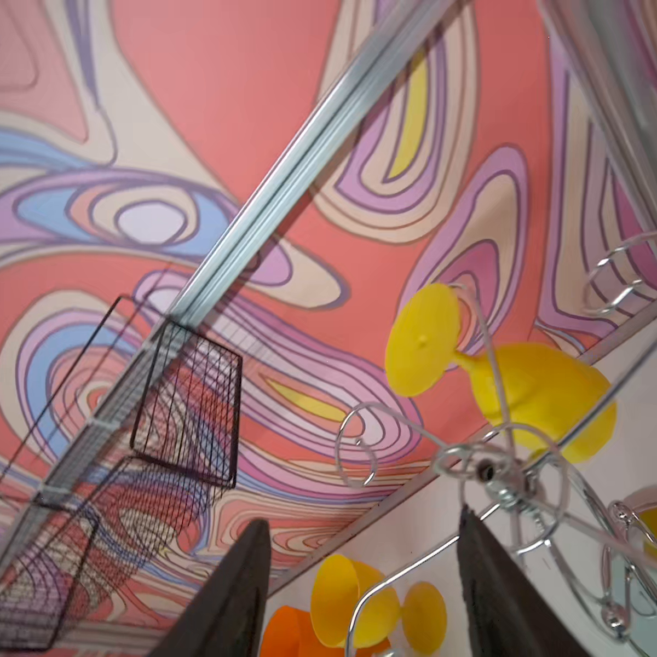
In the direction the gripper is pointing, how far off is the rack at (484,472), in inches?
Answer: 2.5 inches.
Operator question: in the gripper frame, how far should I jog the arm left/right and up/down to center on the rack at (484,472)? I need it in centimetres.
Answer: 6.2 centimetres right / 4.7 centimetres down.
